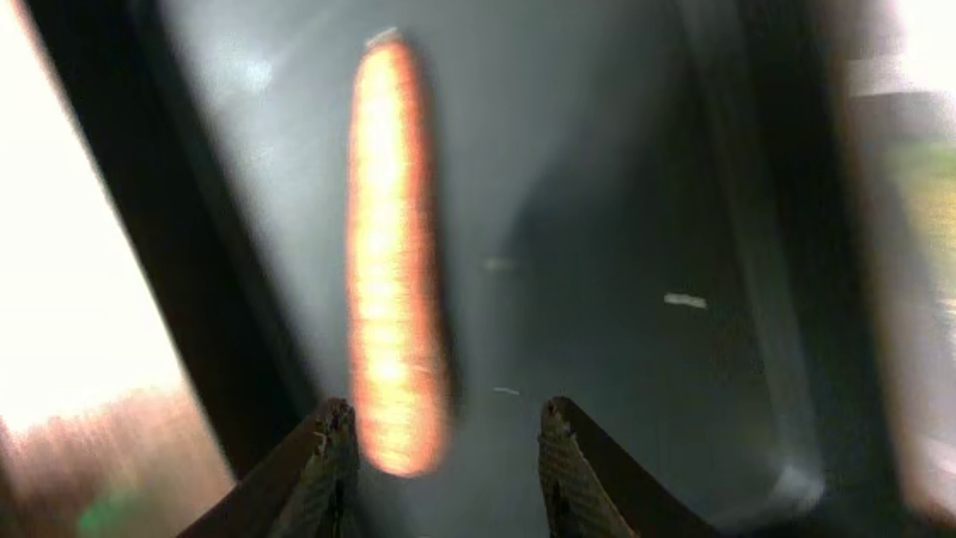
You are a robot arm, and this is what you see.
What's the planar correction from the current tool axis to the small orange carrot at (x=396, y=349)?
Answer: 1.2 cm left / 3.1 cm down
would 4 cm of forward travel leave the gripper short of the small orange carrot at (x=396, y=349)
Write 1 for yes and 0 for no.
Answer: 1
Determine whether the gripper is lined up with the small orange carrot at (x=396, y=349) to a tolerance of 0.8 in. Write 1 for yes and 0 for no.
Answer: 0
